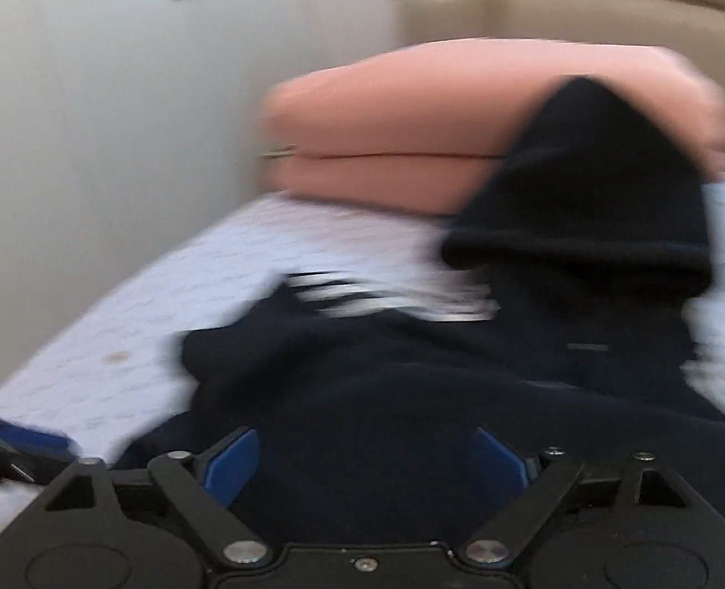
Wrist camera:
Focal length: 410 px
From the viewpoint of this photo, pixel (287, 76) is 137.5cm away.
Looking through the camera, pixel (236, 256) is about 55.1cm away.
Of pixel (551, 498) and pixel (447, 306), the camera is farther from pixel (447, 306).
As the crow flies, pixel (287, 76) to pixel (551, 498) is 159.1cm.
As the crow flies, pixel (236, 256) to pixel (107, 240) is 80.2cm.
